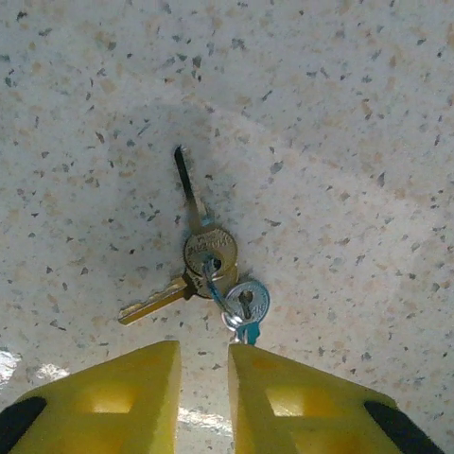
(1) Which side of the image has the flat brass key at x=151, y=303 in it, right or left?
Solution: Left.
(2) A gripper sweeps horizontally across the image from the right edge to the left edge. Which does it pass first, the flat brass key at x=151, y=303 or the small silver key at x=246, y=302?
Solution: The small silver key.
